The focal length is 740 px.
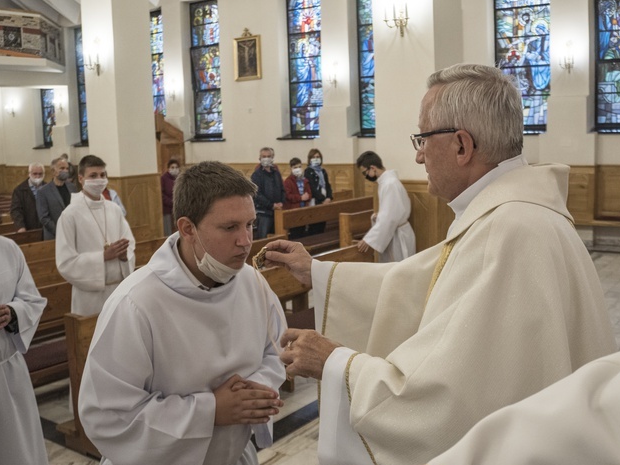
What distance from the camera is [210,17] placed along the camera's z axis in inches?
698

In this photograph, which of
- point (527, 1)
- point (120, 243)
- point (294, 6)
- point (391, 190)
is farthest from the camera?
point (294, 6)

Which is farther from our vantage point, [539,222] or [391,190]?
[391,190]

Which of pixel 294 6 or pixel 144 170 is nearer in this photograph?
pixel 144 170

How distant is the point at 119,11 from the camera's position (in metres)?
10.8

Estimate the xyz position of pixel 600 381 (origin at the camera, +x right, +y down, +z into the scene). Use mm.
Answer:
(393, 202, 999)

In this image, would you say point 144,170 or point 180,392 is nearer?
point 180,392

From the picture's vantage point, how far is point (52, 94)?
73.2ft

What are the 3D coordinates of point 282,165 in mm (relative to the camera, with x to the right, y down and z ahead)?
(-618, -1508, 16717)

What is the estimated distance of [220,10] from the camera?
56.1 feet

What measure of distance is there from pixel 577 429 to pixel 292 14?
1643cm

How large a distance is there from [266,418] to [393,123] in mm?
6918

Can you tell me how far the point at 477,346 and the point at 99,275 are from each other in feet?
13.6

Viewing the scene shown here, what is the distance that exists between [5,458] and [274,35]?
1398 cm

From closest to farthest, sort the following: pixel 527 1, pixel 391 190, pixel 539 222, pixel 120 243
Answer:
pixel 539 222, pixel 120 243, pixel 391 190, pixel 527 1

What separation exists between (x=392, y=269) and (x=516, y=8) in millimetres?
12292

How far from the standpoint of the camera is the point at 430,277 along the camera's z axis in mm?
2326

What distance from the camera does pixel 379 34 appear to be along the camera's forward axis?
29.4 feet

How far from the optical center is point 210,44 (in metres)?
17.7

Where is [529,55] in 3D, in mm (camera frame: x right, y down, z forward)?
(4000, -3225, 13472)

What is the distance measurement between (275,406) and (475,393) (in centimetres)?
88

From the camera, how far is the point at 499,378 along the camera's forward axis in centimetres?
181

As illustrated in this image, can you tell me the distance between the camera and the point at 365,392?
188 cm
